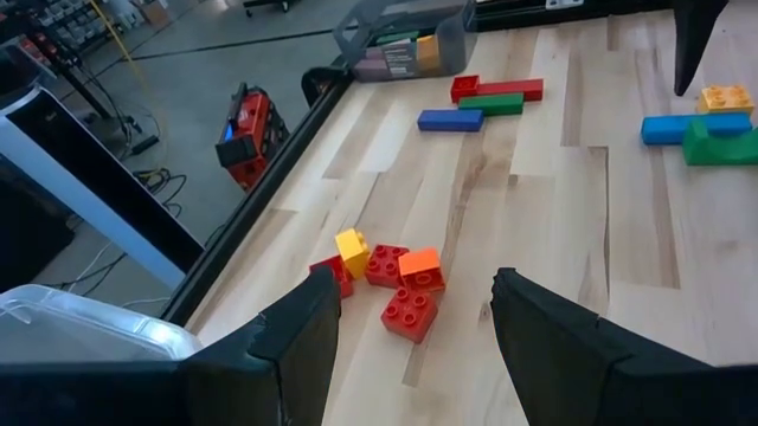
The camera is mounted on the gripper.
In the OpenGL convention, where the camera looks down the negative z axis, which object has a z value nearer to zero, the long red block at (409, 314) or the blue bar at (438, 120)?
the long red block

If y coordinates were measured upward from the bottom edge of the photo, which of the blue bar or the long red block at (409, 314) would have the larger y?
the blue bar

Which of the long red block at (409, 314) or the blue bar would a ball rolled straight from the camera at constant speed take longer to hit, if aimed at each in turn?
the blue bar

